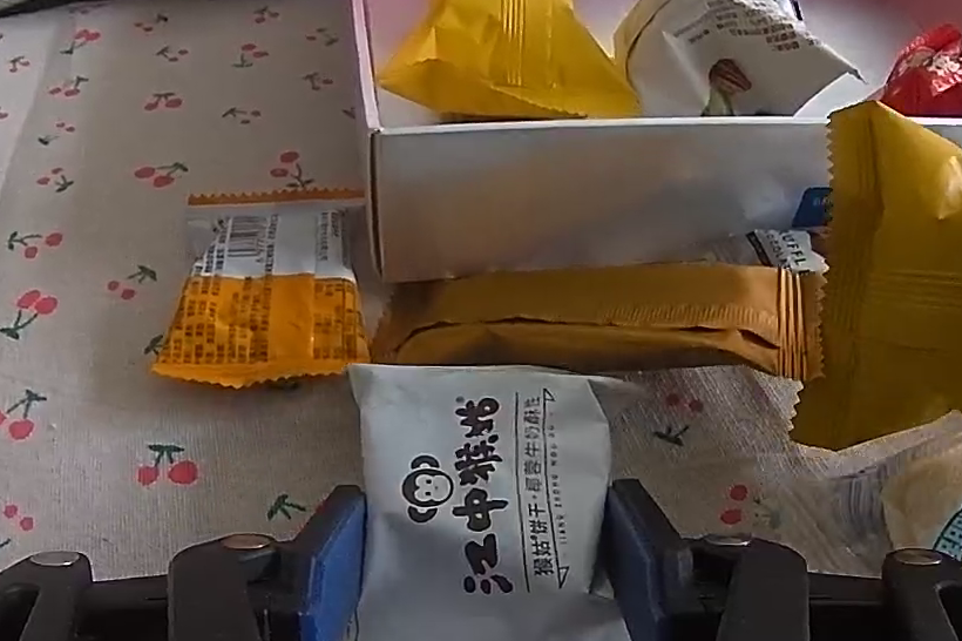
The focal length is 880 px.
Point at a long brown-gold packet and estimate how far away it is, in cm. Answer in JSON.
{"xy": [598, 321], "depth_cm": 19.4}
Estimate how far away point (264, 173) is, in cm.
26.1
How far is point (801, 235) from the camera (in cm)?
22.0
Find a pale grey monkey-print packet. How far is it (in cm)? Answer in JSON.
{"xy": [481, 503], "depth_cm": 14.5}
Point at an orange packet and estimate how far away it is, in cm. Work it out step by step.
Location: (264, 315)
Edge pixels: (176, 307), (357, 284)
Apparent size = √((357 − 176)² + (307 − 284)²) = 182 px
Real size ≈ 4.5 cm
Depth = focal length × real size / apparent size = 880 × 4.5 / 182 = 21.8 cm
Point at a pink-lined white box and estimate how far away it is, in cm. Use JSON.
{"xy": [727, 186], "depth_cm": 21.1}
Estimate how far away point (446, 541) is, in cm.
14.2
